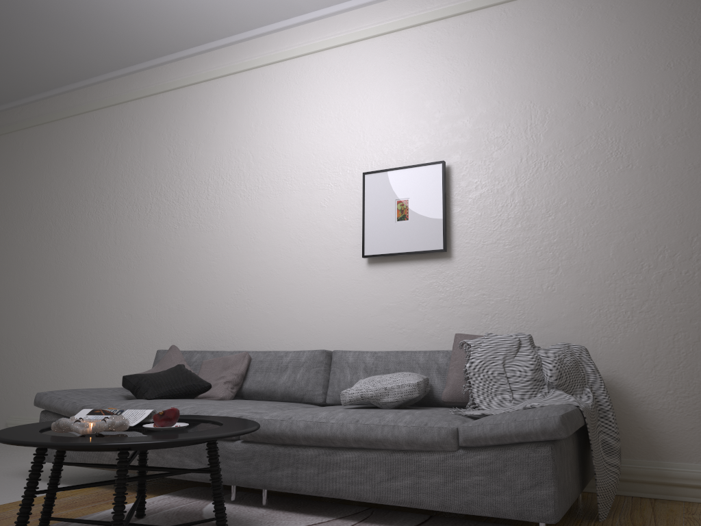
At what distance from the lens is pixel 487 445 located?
236 centimetres

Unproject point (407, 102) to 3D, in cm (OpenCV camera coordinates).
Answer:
(22, -107, 404)

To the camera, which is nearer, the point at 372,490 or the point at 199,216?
the point at 372,490

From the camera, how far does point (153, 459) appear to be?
3.10 m

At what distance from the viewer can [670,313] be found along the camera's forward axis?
3156 millimetres

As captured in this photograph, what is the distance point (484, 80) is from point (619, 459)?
233cm

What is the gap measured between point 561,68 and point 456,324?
5.40 feet

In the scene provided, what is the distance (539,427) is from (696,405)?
1.28m

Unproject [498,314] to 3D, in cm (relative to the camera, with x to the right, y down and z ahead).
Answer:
(73, 30, 357)

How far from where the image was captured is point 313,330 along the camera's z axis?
4.13m

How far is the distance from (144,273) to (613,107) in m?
3.68

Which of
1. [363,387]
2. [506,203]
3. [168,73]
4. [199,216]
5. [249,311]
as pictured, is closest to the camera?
[363,387]

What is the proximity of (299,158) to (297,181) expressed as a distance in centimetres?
17

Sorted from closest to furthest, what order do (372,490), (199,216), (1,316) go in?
(372,490), (199,216), (1,316)

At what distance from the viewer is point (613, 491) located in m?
2.74

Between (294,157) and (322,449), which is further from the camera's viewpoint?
(294,157)

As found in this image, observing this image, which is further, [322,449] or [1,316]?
[1,316]

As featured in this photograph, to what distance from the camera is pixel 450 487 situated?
2388 mm

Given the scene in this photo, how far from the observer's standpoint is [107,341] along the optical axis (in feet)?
16.5

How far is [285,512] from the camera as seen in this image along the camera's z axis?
2.74 m

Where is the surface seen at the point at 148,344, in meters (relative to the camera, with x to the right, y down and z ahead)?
(-1.79, 0.64, 4.80)

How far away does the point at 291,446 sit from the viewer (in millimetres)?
2749

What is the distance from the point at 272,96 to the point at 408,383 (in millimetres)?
2639
